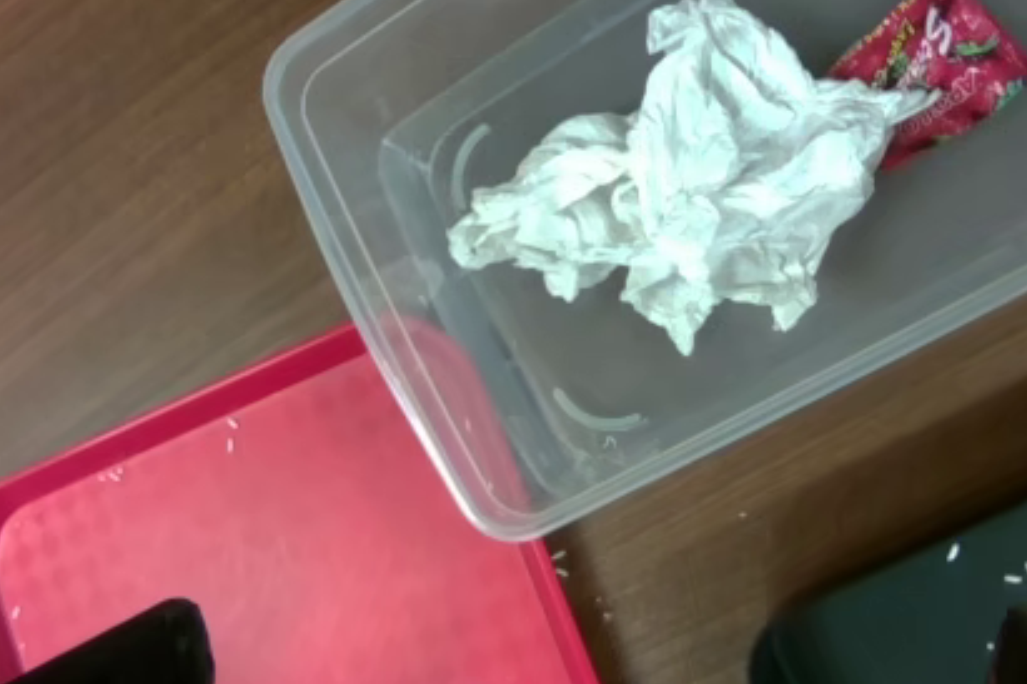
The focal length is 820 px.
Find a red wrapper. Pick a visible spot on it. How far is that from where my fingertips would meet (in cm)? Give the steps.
Where the fingertips would meet: pixel (597, 641), depth ≈ 9.5 cm
Red wrapper: pixel (943, 48), depth ≈ 30.7 cm
Ahead = object depth - fingertip depth = 30.7 - 9.5 = 21.2 cm
Right of the fingertips ≈ 13.1 cm
Down from the fingertips ≈ -14.6 cm
Distance = sqrt(ahead^2 + right^2 + down^2) = sqrt(21.2^2 + 13.1^2 + (-14.6)^2) = 28.9 cm
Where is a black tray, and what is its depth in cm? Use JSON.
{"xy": [865, 660], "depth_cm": 32.5}
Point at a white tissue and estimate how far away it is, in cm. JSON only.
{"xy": [697, 191], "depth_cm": 30.4}
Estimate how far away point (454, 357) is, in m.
0.324
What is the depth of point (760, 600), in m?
0.336
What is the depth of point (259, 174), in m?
0.386
